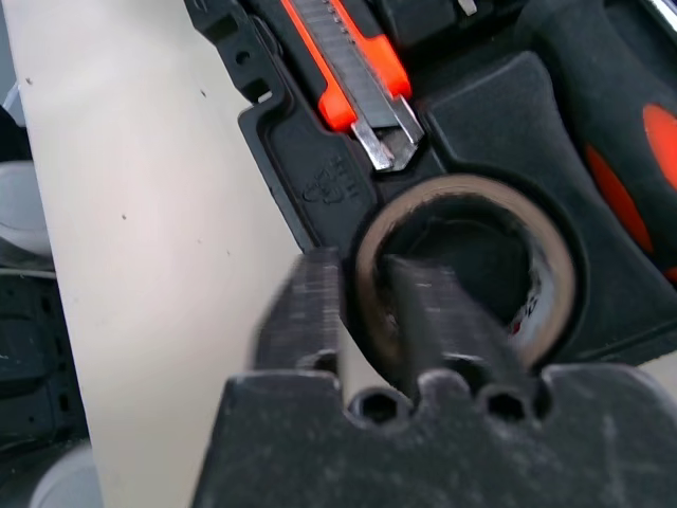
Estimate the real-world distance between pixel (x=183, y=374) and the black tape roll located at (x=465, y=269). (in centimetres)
9
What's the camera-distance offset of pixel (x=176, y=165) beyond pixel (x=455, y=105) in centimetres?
4
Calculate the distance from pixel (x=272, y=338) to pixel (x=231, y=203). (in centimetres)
9
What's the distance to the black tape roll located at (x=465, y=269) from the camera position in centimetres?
10
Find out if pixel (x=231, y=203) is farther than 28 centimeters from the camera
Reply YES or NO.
NO.
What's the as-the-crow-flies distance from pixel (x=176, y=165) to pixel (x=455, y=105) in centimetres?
10
